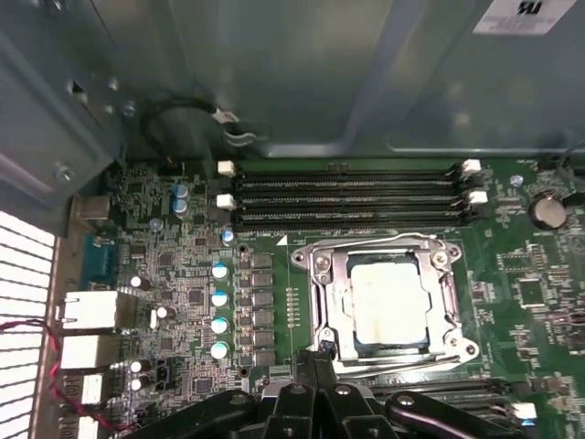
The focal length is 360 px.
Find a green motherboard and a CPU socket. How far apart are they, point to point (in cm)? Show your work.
Green motherboard: at (518, 276), depth ~ 22.0 cm
CPU socket: at (385, 310), depth ~ 20.0 cm
Offset in the image plane ~ 8.9 cm
Depth offset = 22.0 - 20.0 = 2.0 cm
Distance = sqrt(offset in the image plane**2 + depth offset**2) = sqrt(8.9**2 + 2.0**2) = 9.1 cm
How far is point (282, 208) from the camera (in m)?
0.218
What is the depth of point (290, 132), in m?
0.209
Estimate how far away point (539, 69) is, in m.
0.161
